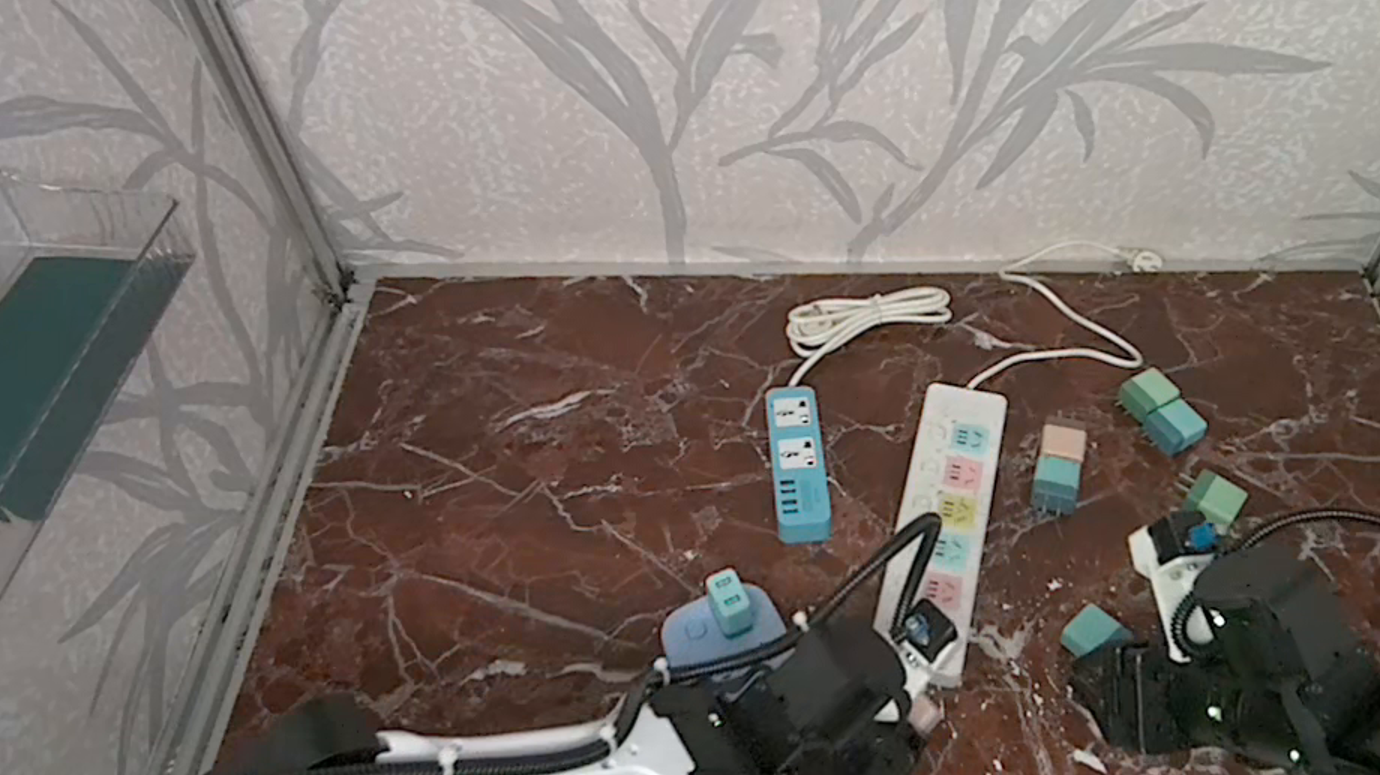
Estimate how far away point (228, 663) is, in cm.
97.5
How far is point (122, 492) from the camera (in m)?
0.925
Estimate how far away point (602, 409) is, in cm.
113.4
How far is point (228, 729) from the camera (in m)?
0.916
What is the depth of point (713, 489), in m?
1.072
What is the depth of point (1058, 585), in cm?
100.2
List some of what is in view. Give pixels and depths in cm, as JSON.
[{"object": "teal USB power strip", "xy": [794, 415], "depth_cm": 108.9}, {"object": "pink teal cube plug", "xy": [1056, 483], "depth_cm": 104.6}, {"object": "green double cube plug", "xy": [1172, 426], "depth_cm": 108.2}, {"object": "clear plastic tray", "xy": [17, 336], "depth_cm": 74.8}]
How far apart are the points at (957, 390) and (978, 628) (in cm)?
25.1
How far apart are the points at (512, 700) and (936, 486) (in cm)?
41.9
